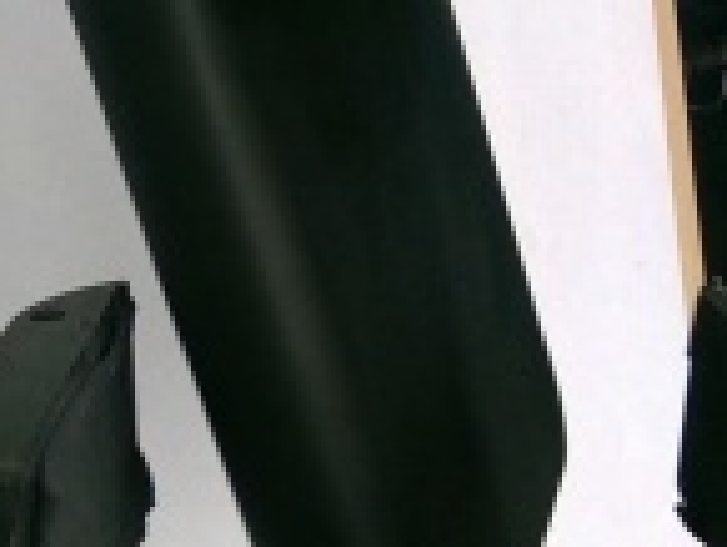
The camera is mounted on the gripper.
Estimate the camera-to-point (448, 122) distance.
12.0 centimeters.
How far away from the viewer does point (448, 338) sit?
The depth is 10.6 centimeters.
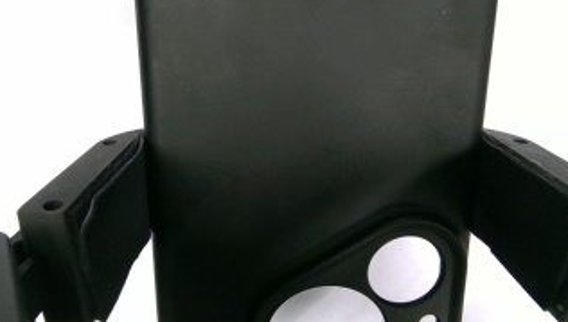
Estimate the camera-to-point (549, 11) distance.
14.7 centimeters.
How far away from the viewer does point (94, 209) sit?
The depth is 6.7 centimeters.
